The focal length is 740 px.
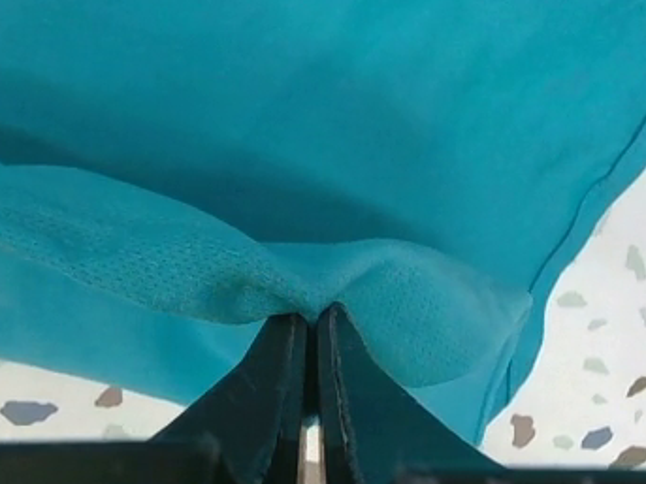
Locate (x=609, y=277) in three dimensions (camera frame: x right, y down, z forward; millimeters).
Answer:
(119, 15, 309)

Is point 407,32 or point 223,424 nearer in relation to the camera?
point 223,424

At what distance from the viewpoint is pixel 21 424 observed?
275 millimetres

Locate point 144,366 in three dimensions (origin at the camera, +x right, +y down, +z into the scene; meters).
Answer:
(-0.065, 0.045, 0.270)

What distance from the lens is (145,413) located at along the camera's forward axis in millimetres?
285

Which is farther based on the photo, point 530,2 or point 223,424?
point 530,2

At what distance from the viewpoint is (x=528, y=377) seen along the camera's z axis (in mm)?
320

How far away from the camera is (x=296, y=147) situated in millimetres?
256

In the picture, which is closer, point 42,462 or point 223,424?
point 42,462

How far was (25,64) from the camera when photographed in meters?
0.226

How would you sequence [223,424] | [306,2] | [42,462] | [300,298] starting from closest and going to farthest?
[42,462] → [223,424] → [300,298] → [306,2]

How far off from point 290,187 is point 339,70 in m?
0.044

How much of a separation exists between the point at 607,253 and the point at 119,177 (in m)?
0.195

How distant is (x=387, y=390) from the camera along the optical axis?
0.095m

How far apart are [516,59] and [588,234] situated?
8.1 centimetres

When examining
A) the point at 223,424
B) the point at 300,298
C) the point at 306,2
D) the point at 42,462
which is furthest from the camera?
the point at 306,2

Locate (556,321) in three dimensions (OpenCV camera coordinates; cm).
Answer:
(9.8, 3.3, 31.2)

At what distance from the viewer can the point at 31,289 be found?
9.78 inches

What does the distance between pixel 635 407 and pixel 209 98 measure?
240 millimetres

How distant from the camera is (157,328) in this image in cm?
26.3

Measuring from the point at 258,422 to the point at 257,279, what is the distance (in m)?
0.066

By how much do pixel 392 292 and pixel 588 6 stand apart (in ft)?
0.492

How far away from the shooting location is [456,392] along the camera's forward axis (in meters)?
0.301
